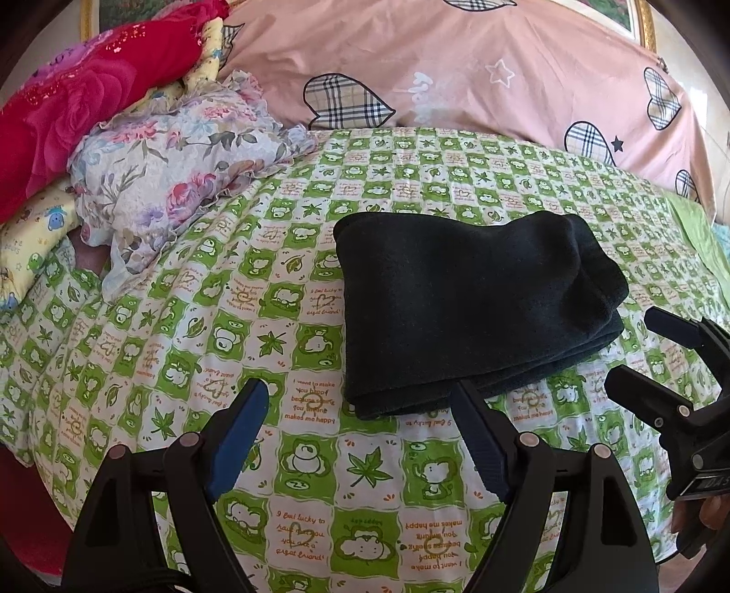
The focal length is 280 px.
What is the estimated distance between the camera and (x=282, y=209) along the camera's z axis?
346 millimetres

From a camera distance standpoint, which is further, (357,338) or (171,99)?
(171,99)

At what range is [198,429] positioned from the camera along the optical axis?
0.551 feet

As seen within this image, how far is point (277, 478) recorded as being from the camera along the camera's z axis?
5.88 inches

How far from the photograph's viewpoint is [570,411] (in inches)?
6.37

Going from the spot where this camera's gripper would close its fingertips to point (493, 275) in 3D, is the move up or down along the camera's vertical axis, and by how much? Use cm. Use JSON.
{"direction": "up", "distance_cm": 5.7}

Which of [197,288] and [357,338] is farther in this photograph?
[197,288]

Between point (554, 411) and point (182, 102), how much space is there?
0.645 m

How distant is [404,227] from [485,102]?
43.6cm

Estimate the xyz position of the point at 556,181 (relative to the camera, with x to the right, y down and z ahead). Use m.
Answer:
(0.358, -0.225, 0.379)

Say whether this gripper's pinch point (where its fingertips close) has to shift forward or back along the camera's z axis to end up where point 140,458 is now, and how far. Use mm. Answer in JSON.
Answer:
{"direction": "back", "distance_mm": 71}

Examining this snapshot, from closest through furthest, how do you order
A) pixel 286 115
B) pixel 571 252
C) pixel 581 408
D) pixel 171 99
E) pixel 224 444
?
pixel 224 444, pixel 581 408, pixel 571 252, pixel 171 99, pixel 286 115

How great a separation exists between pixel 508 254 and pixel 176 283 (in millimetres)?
313

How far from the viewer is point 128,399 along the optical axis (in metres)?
0.174

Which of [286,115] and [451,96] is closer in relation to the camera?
[451,96]

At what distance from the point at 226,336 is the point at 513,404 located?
0.240m

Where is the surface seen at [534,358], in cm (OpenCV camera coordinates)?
(11.2, 3.3, 15.3)

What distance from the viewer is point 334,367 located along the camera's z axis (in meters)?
0.207

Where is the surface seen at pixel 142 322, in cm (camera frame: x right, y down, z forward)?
(-22.9, 1.7, 23.2)

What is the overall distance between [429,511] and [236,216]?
375 mm

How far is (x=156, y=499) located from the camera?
0.414 feet

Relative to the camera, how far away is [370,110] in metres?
0.444

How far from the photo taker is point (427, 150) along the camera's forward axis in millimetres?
416

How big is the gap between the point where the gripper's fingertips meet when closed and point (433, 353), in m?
0.049

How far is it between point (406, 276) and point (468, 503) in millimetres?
155

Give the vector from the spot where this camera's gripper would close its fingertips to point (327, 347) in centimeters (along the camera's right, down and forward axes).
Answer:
(-2.4, -0.2, 8.8)

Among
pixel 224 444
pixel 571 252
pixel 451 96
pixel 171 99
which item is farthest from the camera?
pixel 451 96
